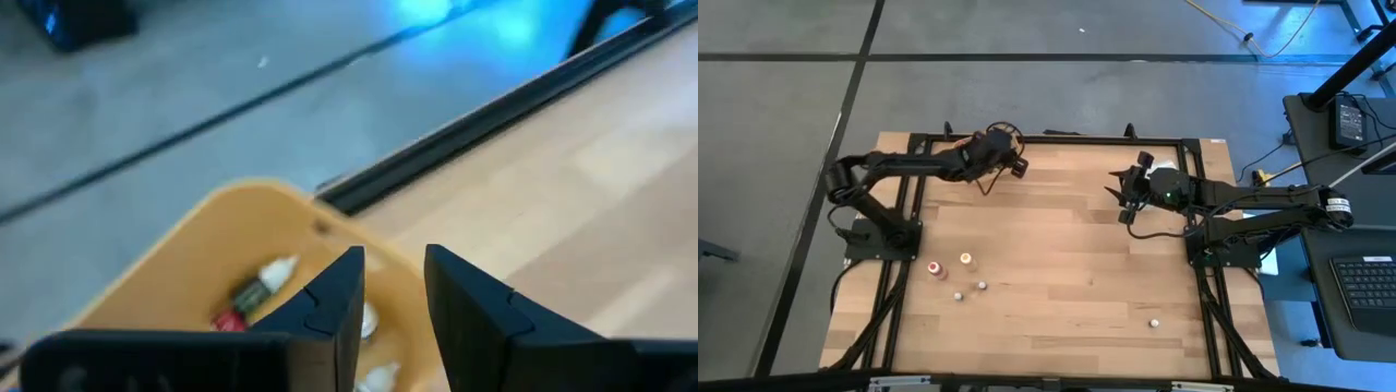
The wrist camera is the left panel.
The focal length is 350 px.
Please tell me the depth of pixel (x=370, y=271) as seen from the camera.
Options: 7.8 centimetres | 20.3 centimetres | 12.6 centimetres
20.3 centimetres
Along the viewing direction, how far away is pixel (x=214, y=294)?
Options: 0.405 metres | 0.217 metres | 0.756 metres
0.217 metres
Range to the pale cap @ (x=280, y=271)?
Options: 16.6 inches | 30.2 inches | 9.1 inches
9.1 inches
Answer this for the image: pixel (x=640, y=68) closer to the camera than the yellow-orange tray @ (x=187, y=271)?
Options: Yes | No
No
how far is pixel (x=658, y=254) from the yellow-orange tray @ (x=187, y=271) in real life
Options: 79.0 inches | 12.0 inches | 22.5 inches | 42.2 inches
12.0 inches
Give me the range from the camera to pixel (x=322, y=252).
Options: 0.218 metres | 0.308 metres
0.218 metres
